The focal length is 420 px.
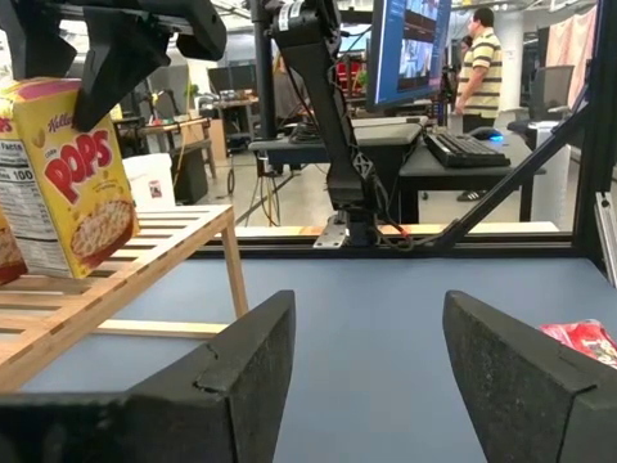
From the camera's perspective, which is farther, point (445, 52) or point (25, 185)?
point (445, 52)

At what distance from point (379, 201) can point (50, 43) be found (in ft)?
1.713

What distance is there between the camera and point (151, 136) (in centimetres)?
465.3

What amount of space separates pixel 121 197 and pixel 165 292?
0.372 m

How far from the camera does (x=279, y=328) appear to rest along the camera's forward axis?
8.6 centimetres

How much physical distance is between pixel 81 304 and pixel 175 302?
0.367 m

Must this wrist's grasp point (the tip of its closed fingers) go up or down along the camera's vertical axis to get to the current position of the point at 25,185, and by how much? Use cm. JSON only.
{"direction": "up", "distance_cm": 4.8}

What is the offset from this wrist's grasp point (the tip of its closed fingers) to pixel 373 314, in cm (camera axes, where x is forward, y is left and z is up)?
(43.5, -6.9, -8.9)

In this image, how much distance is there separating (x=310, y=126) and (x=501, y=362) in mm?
1183

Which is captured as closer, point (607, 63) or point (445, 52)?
point (607, 63)

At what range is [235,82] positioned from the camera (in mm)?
5384

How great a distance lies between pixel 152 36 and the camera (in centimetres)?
29.7

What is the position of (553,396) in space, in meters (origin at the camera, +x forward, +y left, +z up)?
(0.059, -0.036, -0.025)

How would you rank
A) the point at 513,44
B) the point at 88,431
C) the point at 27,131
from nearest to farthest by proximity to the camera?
the point at 88,431 → the point at 27,131 → the point at 513,44

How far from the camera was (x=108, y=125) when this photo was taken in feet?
1.033

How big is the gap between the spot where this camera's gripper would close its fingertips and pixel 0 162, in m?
0.258

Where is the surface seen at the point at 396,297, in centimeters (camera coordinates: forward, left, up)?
(57.7, -12.4, -9.3)

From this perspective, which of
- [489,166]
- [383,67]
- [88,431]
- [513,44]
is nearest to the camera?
[88,431]

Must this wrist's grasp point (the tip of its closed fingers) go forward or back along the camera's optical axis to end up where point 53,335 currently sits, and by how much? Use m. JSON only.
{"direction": "forward", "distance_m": 0.139}

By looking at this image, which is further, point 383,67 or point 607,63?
point 383,67

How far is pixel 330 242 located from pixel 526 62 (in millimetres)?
4766

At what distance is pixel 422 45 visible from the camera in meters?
1.169

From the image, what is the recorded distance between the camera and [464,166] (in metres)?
1.042

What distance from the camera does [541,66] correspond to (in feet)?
14.148

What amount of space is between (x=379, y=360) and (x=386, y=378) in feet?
0.099

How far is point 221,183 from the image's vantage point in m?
5.251

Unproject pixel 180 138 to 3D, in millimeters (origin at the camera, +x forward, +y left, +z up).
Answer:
(4883, 1463, 1071)
